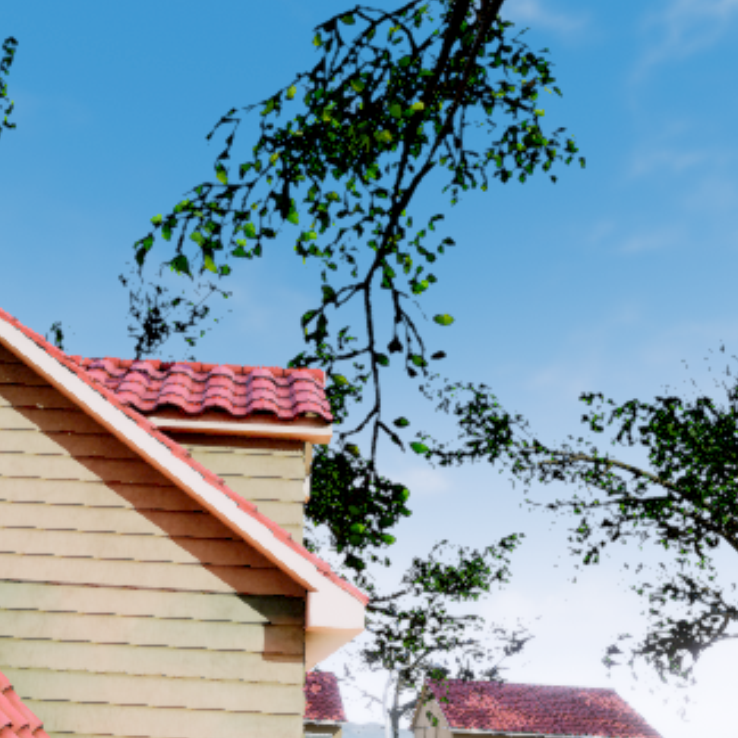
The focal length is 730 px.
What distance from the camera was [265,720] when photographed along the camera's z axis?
6070mm

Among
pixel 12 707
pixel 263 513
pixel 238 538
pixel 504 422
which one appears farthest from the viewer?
pixel 504 422

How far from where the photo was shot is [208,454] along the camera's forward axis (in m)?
7.54

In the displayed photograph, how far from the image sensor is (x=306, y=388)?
27.7 feet

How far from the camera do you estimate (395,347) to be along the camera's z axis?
10.8m

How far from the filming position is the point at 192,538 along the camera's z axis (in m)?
6.65

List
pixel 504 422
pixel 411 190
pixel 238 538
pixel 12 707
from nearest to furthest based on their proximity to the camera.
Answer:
pixel 12 707, pixel 238 538, pixel 411 190, pixel 504 422

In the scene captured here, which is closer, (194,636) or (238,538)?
(194,636)

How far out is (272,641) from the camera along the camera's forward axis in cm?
638

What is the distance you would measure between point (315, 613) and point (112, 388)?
3.56m

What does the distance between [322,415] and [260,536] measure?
1.65 meters

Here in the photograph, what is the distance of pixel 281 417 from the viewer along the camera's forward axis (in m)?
7.65

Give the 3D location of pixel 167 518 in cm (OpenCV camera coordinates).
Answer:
(-195, 145, 669)

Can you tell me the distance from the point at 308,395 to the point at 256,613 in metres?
2.62

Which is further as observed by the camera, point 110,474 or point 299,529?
point 299,529

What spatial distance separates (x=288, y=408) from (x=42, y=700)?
12.4 ft

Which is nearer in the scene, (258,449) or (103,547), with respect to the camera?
(103,547)

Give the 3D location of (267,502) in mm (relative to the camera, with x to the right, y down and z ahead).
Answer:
(-1088, 1409, 7432)

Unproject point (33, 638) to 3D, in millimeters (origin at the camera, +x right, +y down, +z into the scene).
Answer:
(-3004, 2433, 5957)

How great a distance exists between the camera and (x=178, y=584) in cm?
642

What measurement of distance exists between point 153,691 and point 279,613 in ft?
4.25

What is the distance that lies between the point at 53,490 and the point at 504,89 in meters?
13.0

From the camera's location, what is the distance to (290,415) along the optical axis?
7717 millimetres
